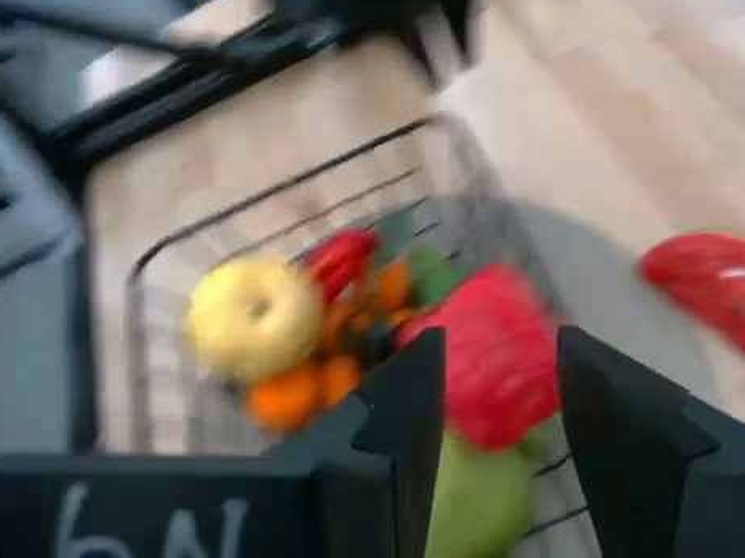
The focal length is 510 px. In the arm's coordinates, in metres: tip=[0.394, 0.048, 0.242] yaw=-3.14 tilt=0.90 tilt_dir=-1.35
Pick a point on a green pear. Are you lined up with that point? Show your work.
Green pear: pixel (480, 517)
Spot straight below the gripper: (563, 485)
Offset right in the picture ≈ -0.040 m
Offset up in the picture ≈ -0.021 m
Picture right, in the arm's axes = (cos(yaw), sin(yaw)) = (cos(-3.14), sin(-3.14)) = (-1.000, -0.002)
Picture up, in the arm's axes = (-sin(yaw), cos(yaw)) = (0.002, -1.000)
Move = offset right × picture right + offset up × picture up = -0.040 × (-1.000, -0.002) + (-0.021) × (0.002, -1.000) = (0.040, 0.021) m
New position = tip + move = (0.394, 0.048) + (0.040, 0.021) = (0.434, 0.069) m
Distance to move = √(0.040² + 0.021²) = 0.045 m
Lined up (within 0.02 m)? 0.045 ≥ 0.02, so no
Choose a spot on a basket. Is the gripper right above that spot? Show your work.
Basket: pixel (413, 175)
Spot straight below the gripper: (563, 485)
Offset right in the picture ≈ -0.106 m
Offset up in the picture ≈ 0.268 m
Picture right, in the arm's axes = (cos(yaw), sin(yaw)) = (cos(-3.14), sin(-3.14)) = (-1.000, -0.002)
Picture up, in the arm's axes = (-sin(yaw), cos(yaw)) = (0.002, -1.000)
Move = offset right × picture right + offset up × picture up = -0.106 × (-1.000, -0.002) + 0.268 × (0.002, -1.000) = (0.107, -0.268) m
New position = tip + move = (0.394, 0.048) + (0.107, -0.268) = (0.501, -0.220) m
Distance to move = √(0.107² + (-0.268)²) = 0.289 m
Lined up (within 0.02 m)? 0.289 ≥ 0.02, so no
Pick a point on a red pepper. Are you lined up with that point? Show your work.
Red pepper: pixel (339, 259)
Spot straight below the gripper: (563, 485)
Offset right in the picture ≈ -0.127 m
Offset up in the picture ≈ 0.135 m
Picture right, in the arm's axes = (cos(yaw), sin(yaw)) = (cos(-3.14), sin(-3.14)) = (-1.000, -0.002)
Picture up, in the arm's axes = (-sin(yaw), cos(yaw)) = (0.002, -1.000)
Move = offset right × picture right + offset up × picture up = -0.127 × (-1.000, -0.002) + 0.135 × (0.002, -1.000) = (0.127, -0.135) m
New position = tip + move = (0.394, 0.048) + (0.127, -0.135) = (0.521, -0.087) m
Distance to move = √(0.127² + (-0.135)²) = 0.185 m
Lined up (within 0.02 m)? 0.185 ≥ 0.02, so no
